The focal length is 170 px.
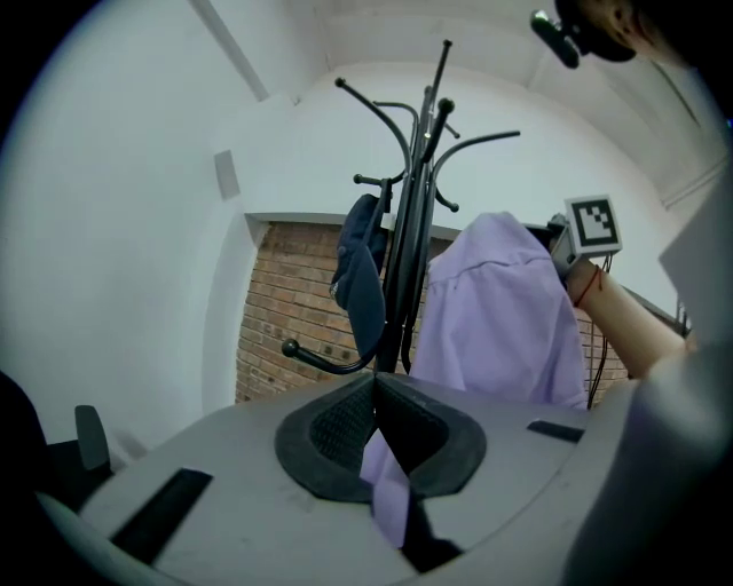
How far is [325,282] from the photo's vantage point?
0.719m

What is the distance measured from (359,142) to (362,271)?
0.724 m

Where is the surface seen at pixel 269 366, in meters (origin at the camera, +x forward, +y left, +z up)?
(0.703, 0.464, -0.357)

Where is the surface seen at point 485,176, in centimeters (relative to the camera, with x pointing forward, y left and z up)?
(52.6, -45.0, 44.3)

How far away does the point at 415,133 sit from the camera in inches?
10.69

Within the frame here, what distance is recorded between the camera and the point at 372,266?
0.674ft

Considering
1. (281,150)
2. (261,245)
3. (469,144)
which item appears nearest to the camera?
(469,144)

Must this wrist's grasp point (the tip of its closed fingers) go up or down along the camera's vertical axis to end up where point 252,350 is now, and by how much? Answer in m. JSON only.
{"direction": "down", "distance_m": 0.244}

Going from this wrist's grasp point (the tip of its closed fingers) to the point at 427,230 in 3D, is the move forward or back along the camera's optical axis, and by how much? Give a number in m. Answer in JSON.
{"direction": "forward", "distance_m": 0.137}

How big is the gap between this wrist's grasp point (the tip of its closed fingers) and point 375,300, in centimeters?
9.9

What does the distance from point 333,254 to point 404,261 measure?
1.796 feet

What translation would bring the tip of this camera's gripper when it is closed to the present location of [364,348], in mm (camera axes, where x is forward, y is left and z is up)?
(102, 14, -20)

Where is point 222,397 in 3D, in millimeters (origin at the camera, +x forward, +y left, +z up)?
(646, 757, -556)

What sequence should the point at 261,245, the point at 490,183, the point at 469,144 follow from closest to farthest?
the point at 469,144 → the point at 490,183 → the point at 261,245

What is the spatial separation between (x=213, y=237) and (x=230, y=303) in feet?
1.070

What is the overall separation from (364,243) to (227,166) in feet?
2.858

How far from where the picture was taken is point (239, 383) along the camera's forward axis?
71.7 centimetres

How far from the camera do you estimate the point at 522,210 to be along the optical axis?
486 mm

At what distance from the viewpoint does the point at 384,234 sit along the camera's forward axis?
0.265m

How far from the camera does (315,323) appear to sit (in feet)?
2.287

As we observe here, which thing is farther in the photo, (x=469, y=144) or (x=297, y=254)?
(x=297, y=254)

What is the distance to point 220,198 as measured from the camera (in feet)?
2.110

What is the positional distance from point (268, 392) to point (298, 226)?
821 millimetres

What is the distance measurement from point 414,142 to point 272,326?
0.841 meters

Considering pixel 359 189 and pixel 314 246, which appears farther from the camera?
pixel 314 246

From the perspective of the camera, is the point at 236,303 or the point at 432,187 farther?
the point at 236,303

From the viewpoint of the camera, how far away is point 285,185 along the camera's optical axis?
644 mm
